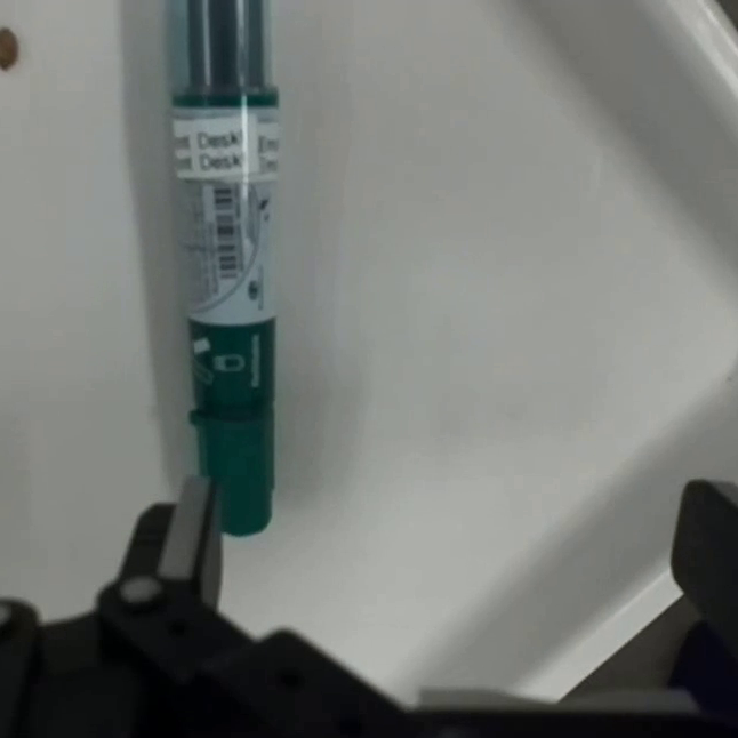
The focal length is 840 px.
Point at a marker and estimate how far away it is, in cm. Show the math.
Location: (230, 264)
Endpoints: (181, 268), (270, 268)
Size in pixels = 270 − 181 = 89 px
Physical size ≈ 2.0 cm
Distance = focal length × physical size / size in pixels = 840 × 2.0 / 89 = 18.9 cm
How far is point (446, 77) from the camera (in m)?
0.190
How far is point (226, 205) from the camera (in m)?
0.174
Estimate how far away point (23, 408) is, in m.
0.204
